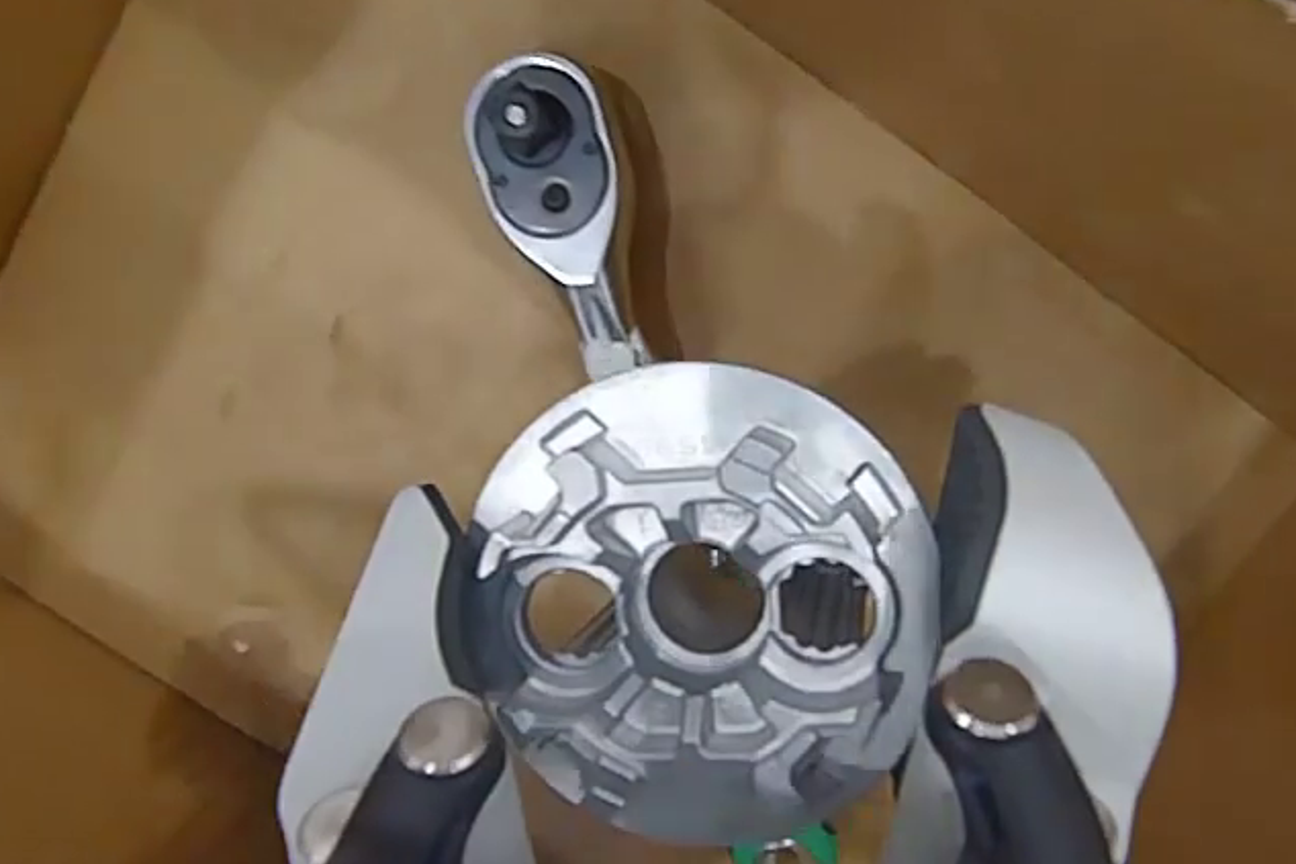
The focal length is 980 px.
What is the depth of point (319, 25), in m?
0.21
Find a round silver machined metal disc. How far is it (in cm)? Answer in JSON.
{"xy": [691, 611], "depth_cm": 11.1}
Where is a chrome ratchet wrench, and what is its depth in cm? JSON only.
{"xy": [548, 160], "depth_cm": 19.7}
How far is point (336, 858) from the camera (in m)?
0.08
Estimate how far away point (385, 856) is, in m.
0.08
